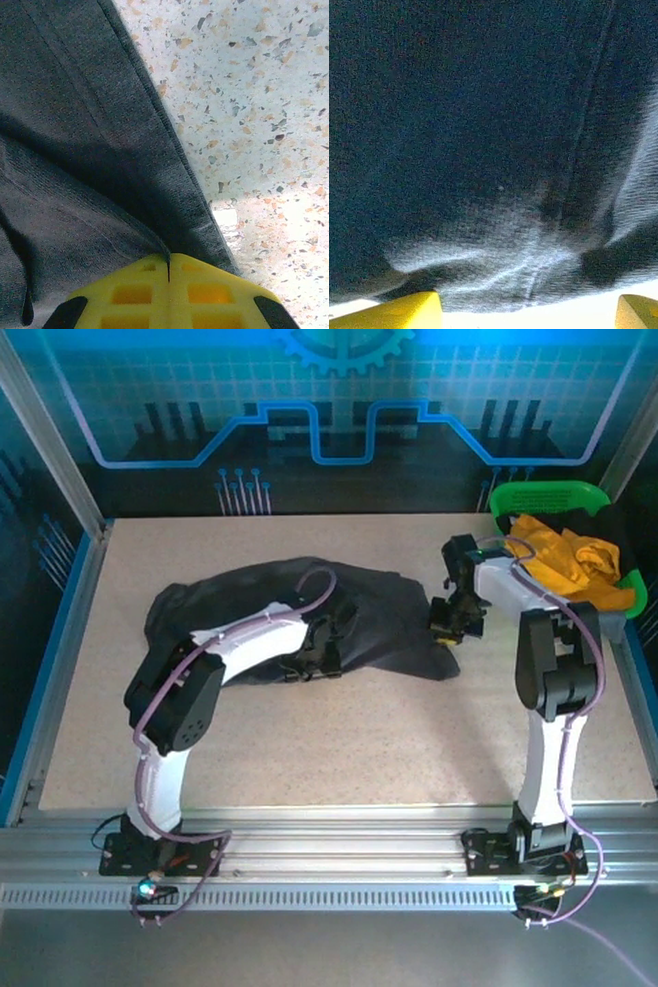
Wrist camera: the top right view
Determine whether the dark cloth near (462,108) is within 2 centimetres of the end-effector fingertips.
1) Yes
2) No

2

